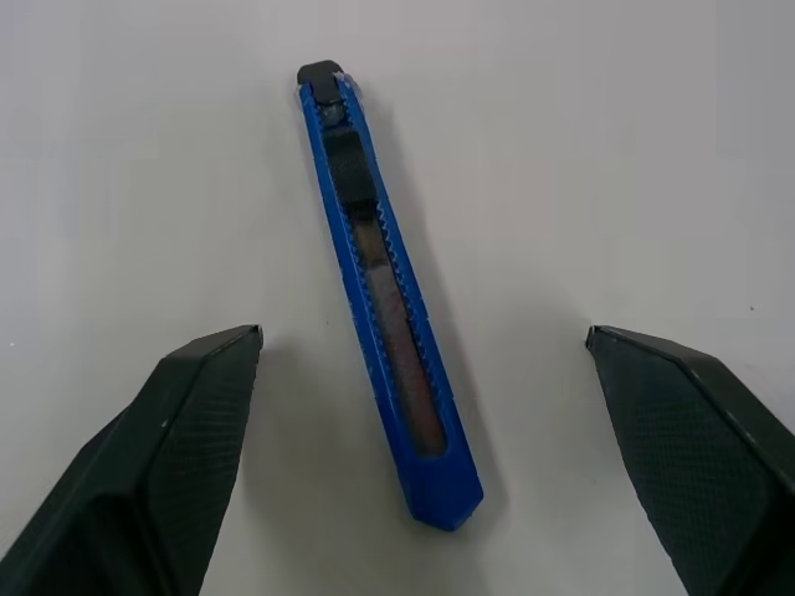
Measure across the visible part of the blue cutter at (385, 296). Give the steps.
Real size ≈ 1.5 cm
Endpoints: (351, 307), (417, 286)
Size in the image = √((417 − 351)² + (307 − 286)²) = 69 px
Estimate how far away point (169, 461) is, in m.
0.062
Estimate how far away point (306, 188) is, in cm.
12.4
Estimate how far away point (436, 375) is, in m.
0.098
